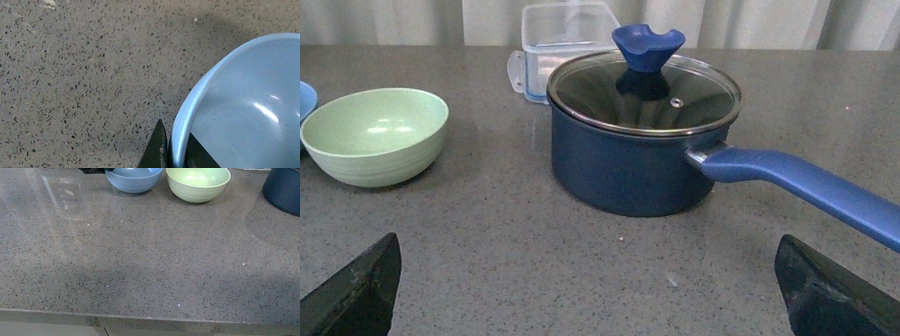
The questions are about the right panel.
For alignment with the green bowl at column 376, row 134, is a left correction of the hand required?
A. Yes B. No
A
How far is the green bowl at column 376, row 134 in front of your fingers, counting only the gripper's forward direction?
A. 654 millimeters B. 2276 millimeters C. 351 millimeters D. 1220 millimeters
C
